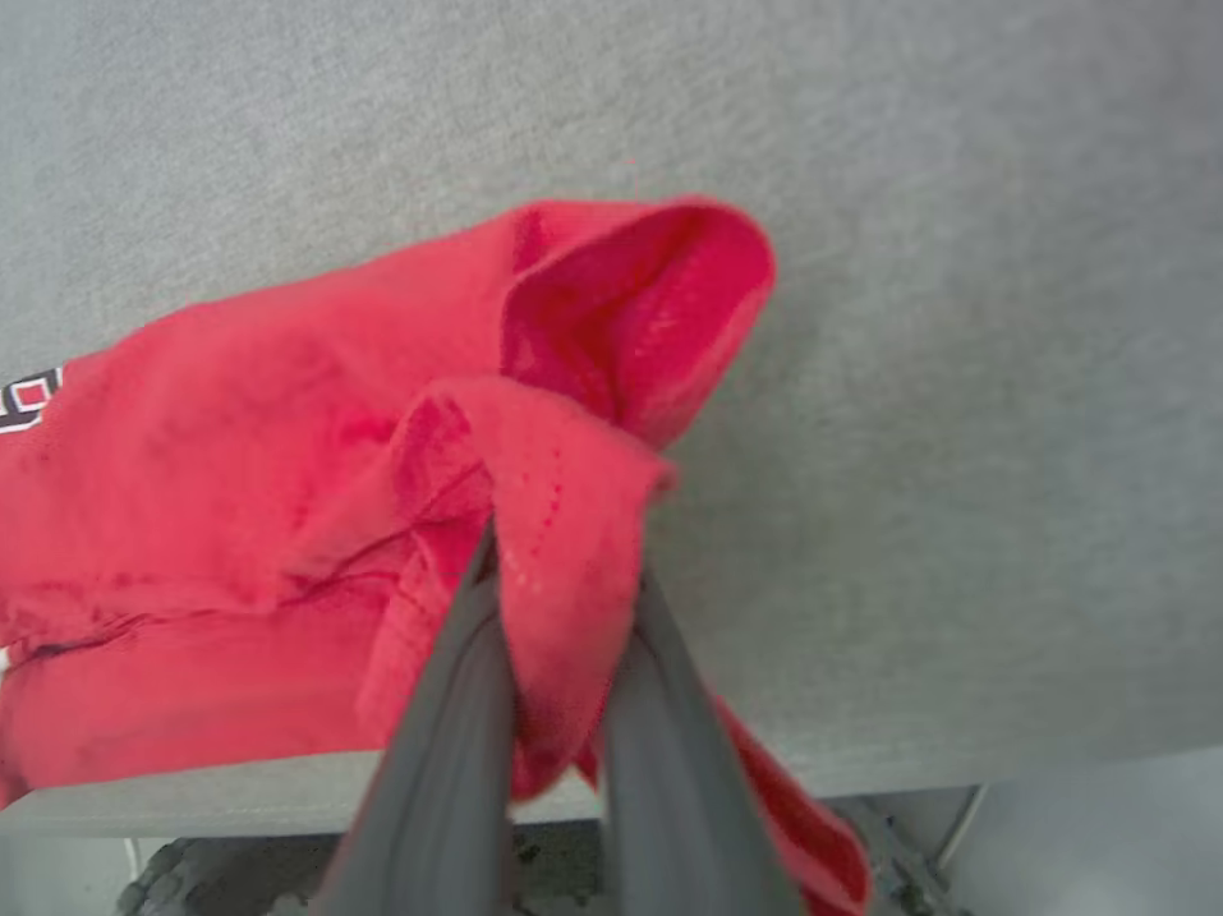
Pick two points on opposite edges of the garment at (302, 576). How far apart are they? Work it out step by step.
True span ≈ 13.2 cm
Edges: (220, 301), (353, 747)
Span in pixels = √((353 − 220)² + (747 − 301)²) = 465 px
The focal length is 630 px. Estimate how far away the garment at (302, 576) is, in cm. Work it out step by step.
Distance from the camera = focal length × true span / span in pixels = 630 × 13.2 / 465 = 17.9 cm
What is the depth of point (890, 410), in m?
0.130
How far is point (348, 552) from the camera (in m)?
0.158
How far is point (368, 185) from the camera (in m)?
0.172
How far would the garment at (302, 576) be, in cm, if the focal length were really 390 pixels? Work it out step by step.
Distance from the camera = focal length × true span / span in pixels = 390 × 13.2 / 465 = 11.1 cm
